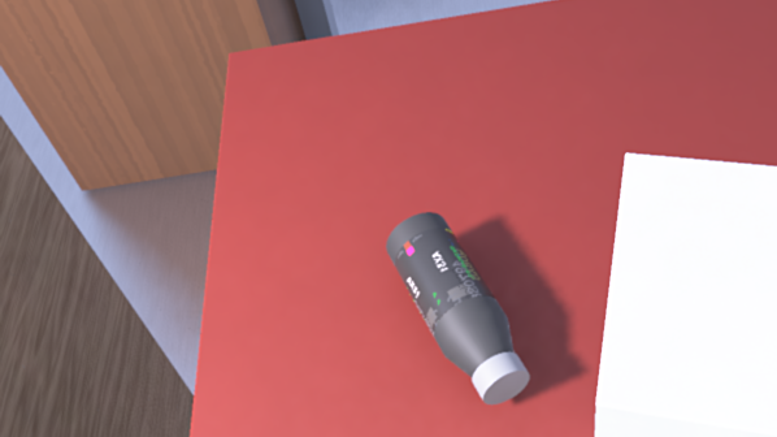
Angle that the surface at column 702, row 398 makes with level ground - 0°
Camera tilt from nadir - 40°
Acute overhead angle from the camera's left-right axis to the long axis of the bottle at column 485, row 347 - 67°
